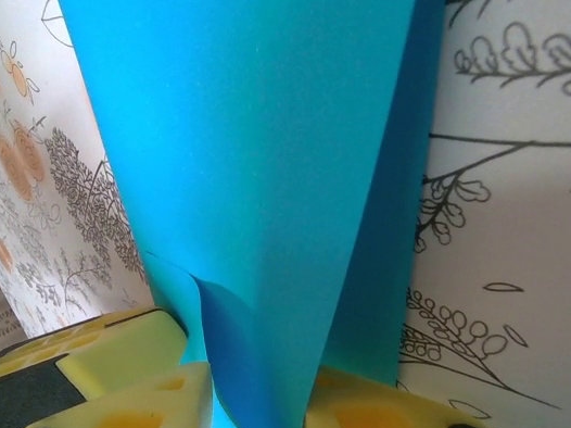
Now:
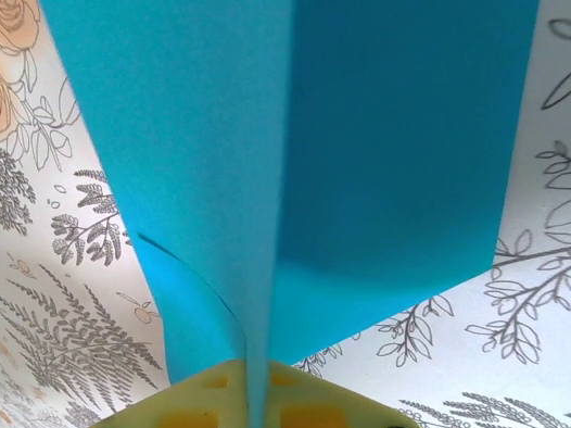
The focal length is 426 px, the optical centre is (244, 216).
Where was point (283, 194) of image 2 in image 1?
moved
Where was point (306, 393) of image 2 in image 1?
on the gripper
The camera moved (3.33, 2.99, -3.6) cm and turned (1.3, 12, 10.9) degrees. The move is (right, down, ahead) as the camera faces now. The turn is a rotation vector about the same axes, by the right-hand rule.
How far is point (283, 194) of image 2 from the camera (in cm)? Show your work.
In image 1: it moved, so can't triangulate
Depth by eye ~ 9.5 cm
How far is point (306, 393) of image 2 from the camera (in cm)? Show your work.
In image 1: it moves with the camera, so can't triangulate
Depth by eye ~ 7.2 cm
